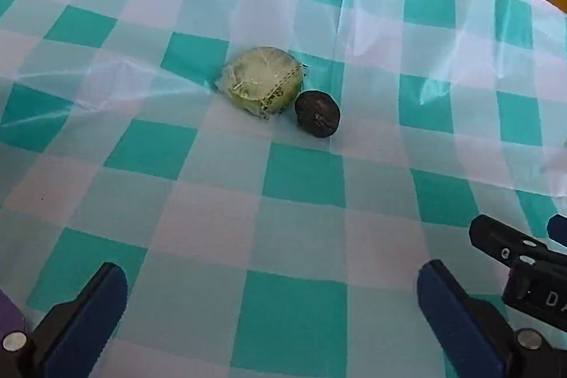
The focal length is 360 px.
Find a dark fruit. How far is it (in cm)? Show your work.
Location: (318, 110)
Edge pixels: (317, 90), (317, 136)
Apparent span = 136 − 90 = 46 px
Actual span ≈ 3.9 cm
Distance from the camera = focal length × actual span ÷ apparent span = 360 × 3.9 ÷ 46 = 30.5 cm
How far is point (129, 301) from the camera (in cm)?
16.3
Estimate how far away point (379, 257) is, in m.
0.206
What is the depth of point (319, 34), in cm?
32.3
